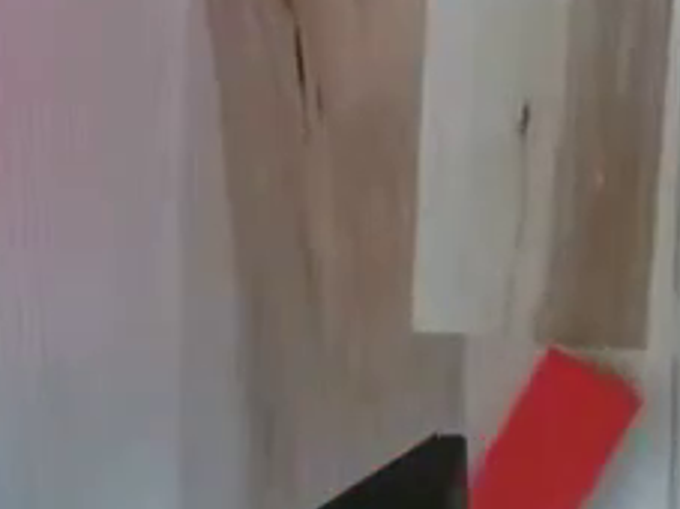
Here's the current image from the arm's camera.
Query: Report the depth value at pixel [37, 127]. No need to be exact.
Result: The distance from the camera to pixel [37, 127] is 20cm.
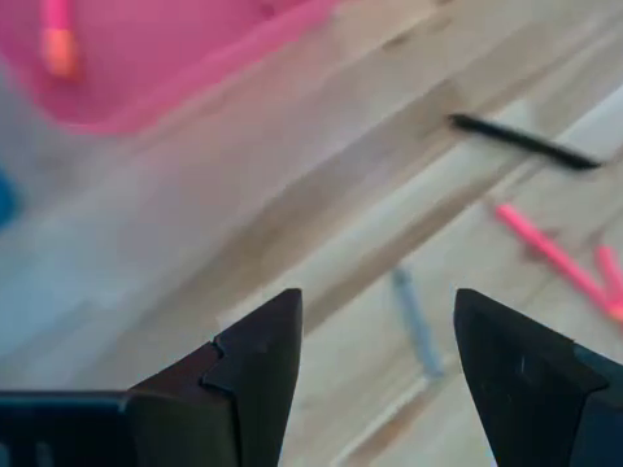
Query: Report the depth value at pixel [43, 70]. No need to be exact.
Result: The distance from the camera to pixel [43, 70] is 24cm.
